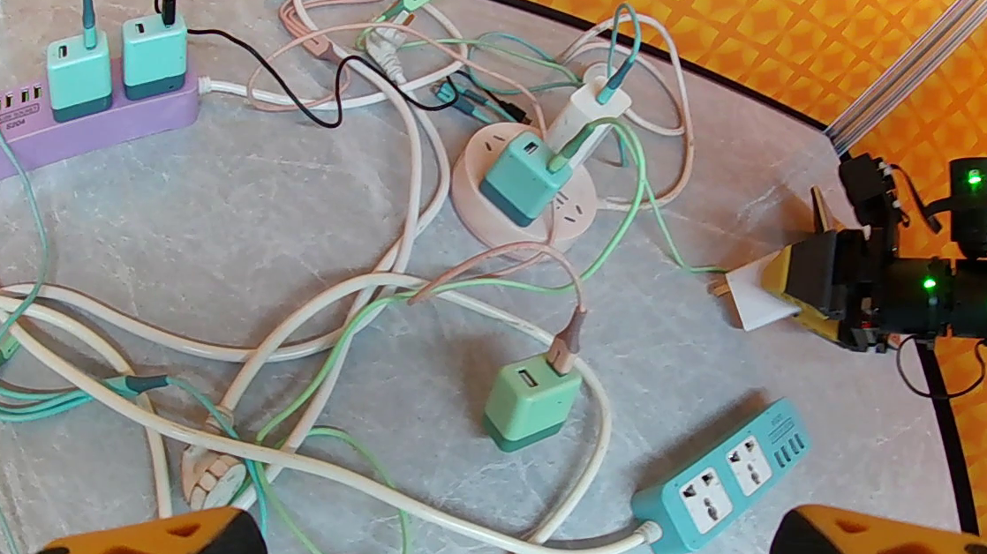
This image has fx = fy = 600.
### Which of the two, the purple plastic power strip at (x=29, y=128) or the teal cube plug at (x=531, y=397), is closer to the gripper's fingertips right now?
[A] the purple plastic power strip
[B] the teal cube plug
B

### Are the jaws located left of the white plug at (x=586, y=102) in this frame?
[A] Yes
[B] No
A

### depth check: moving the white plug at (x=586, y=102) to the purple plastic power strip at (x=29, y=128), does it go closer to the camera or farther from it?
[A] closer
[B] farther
A

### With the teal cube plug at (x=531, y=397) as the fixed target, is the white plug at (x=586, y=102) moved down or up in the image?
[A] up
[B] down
B

